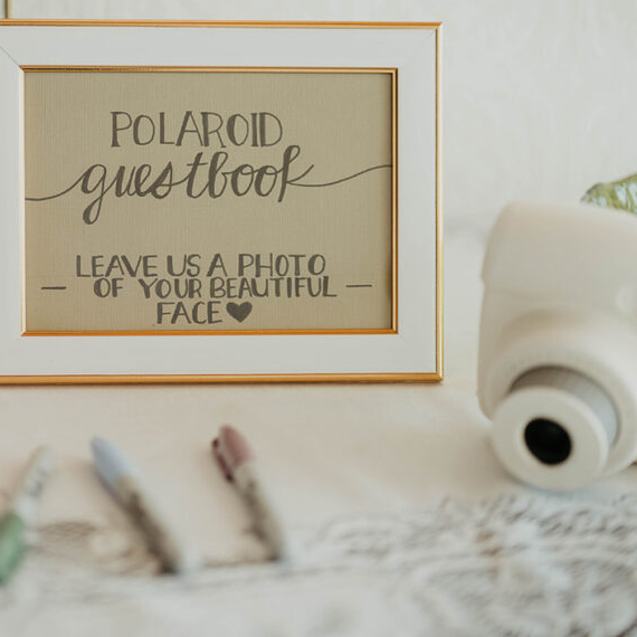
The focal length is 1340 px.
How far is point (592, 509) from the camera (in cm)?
51.3
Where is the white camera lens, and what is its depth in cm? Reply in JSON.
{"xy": [554, 428], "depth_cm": 52.7}
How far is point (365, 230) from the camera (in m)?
0.65
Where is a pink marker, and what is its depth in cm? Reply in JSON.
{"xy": [253, 491], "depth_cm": 51.0}
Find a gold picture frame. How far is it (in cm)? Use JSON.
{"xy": [202, 335], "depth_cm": 64.5}
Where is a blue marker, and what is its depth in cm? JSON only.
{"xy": [142, 507], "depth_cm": 49.6}
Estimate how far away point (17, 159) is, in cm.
63.6
